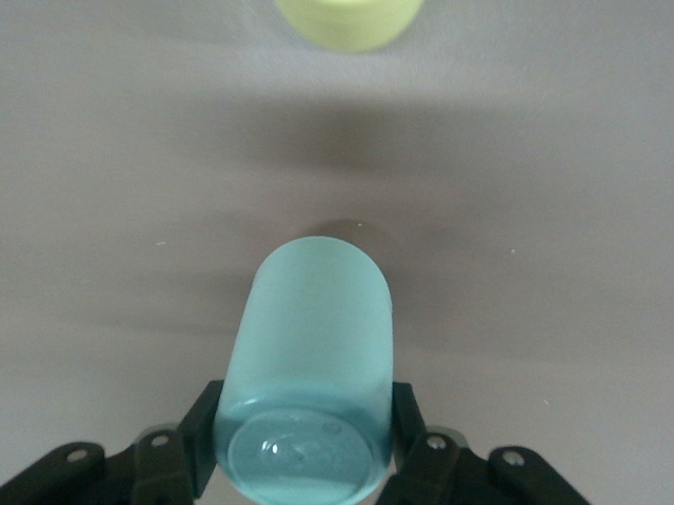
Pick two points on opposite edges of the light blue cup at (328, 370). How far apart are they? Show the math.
Actual span ≈ 5.4 cm
Edge pixels: (228, 369), (392, 372)
Span in pixels = sqrt((392 - 228)^2 + (372 - 369)^2) = 164 px
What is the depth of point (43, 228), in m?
0.236
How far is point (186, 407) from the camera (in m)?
0.287
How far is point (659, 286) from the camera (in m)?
0.238
